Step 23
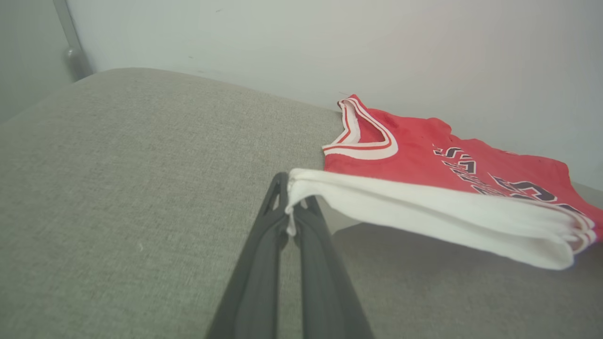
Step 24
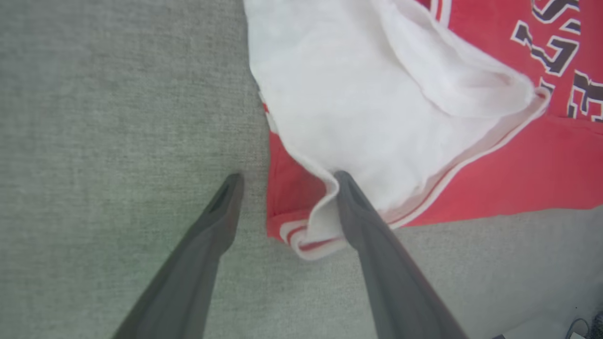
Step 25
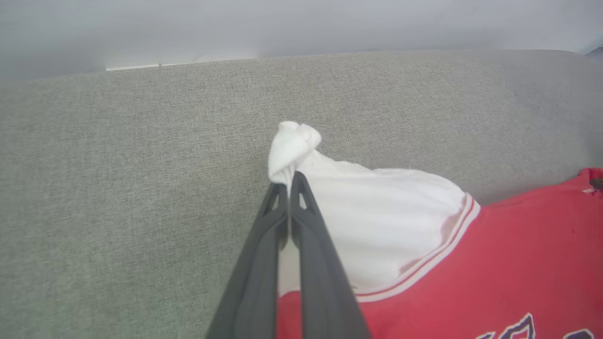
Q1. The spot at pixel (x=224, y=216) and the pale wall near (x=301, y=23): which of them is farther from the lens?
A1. I think the pale wall near (x=301, y=23).

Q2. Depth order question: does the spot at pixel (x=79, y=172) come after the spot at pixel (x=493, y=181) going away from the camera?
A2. no

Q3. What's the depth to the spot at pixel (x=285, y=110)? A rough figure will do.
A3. I'd say 216 mm.

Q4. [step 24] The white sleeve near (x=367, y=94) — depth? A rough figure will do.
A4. 114 mm or so.

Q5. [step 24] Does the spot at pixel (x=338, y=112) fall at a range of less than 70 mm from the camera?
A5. no

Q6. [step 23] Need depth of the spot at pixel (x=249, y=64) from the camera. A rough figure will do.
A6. Close to 527 mm.

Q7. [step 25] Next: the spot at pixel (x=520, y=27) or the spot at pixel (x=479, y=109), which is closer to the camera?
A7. The spot at pixel (x=479, y=109) is the nearer one.

